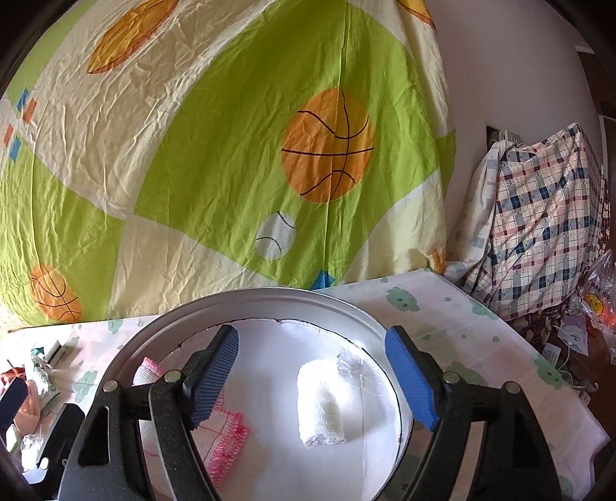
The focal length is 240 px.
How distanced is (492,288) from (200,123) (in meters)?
0.593

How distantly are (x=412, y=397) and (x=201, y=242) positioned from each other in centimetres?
32.5

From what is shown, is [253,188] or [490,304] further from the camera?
[490,304]

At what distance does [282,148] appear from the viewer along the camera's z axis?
286mm

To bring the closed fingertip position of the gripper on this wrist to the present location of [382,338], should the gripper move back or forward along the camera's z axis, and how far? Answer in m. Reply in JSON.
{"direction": "forward", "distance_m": 0.072}

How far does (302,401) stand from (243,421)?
63 millimetres

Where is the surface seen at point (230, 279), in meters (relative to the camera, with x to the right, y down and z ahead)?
(-0.123, 0.022, 0.348)

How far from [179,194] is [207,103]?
127mm

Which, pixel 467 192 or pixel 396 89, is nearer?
pixel 396 89

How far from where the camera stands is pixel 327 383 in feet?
0.574

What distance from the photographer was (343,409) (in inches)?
7.15

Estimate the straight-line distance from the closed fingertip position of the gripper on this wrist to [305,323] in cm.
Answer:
15.4

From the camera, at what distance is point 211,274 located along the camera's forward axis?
0.341 m

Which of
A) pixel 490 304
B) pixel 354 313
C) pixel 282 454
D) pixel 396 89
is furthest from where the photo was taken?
pixel 490 304

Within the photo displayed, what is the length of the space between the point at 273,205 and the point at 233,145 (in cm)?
10.2

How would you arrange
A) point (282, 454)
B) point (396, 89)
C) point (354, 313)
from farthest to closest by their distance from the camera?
1. point (396, 89)
2. point (354, 313)
3. point (282, 454)

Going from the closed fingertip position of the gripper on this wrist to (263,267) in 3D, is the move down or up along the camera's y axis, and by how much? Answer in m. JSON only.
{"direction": "up", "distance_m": 0.034}

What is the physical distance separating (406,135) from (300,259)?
0.820 ft

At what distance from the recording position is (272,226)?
32.7cm

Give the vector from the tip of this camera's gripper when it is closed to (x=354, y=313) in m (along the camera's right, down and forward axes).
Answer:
(0.043, 0.012, 0.104)

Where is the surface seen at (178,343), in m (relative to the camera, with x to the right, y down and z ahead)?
(-0.162, 0.095, 0.245)

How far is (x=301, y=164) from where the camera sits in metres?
0.297

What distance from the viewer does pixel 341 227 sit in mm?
351

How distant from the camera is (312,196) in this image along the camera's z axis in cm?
31.9

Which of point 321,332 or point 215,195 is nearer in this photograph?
point 321,332

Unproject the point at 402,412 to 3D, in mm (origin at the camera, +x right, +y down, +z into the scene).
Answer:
(75, 121, 156)

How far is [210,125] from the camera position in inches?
9.60
